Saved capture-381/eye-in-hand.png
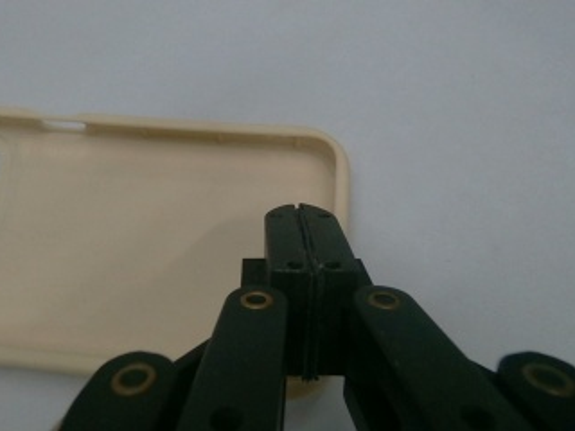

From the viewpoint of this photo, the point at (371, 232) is 4.8 inches away.
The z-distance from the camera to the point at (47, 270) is 4.5 inches.
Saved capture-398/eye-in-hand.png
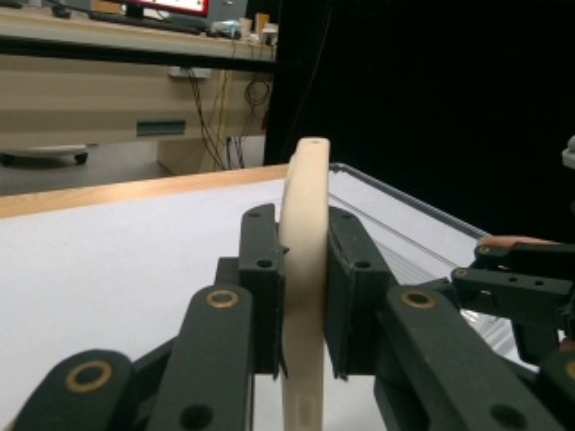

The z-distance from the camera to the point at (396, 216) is 23.3 inches.
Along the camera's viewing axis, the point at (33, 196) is 18.6 inches out.
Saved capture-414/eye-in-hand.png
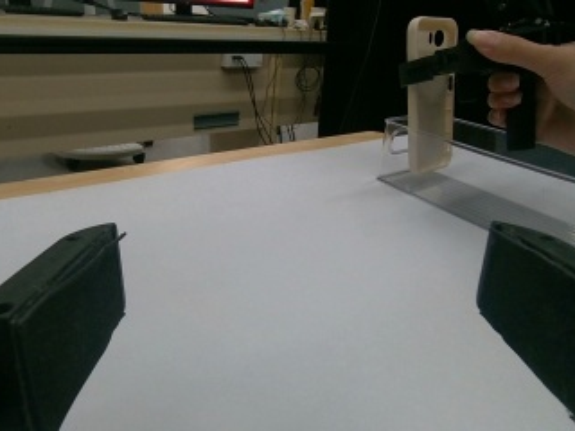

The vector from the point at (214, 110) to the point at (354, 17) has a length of 24.9 inches.
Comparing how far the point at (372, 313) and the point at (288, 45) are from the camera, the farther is the point at (288, 45).
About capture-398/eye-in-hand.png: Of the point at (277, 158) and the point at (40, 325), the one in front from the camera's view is the point at (40, 325).
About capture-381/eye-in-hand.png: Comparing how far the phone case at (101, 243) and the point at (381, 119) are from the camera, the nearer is the phone case at (101, 243).
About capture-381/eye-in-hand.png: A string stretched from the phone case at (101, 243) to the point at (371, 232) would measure 3.3 inches.
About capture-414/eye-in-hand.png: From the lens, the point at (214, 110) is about 62.1 inches away.
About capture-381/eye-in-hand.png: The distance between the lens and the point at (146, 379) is 2.2 inches.
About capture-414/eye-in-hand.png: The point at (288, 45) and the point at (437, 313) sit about 47.9 inches from each other.
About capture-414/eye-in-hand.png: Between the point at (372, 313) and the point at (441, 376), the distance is 2.2 inches.
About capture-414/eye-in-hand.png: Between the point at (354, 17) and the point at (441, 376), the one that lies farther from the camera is the point at (354, 17).
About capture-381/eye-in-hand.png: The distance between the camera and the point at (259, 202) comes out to 5.0 inches.
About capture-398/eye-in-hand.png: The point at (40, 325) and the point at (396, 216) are 18.7 inches apart.
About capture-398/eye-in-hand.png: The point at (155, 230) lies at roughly 16.7 inches from the camera.
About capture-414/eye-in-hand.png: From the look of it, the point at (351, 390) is 8.1 inches from the camera.
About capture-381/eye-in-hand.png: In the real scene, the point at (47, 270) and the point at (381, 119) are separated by 4.8 inches, point to point.
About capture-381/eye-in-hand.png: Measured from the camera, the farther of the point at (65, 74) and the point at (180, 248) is the point at (65, 74).
